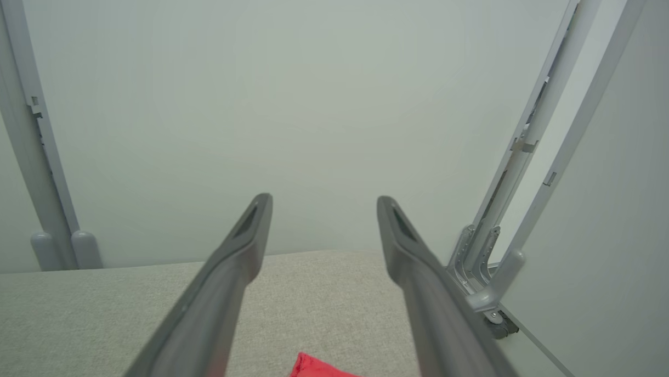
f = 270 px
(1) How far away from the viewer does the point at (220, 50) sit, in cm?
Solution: Approximately 43.7 centimetres.
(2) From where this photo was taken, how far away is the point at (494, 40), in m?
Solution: Approximately 0.571 metres.
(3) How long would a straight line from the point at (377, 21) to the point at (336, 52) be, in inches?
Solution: Approximately 3.7 inches.
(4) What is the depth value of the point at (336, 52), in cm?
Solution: Approximately 49.4 centimetres.
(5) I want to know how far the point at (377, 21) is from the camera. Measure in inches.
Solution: Approximately 19.3 inches.
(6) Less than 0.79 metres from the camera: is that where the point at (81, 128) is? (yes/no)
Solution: Yes.
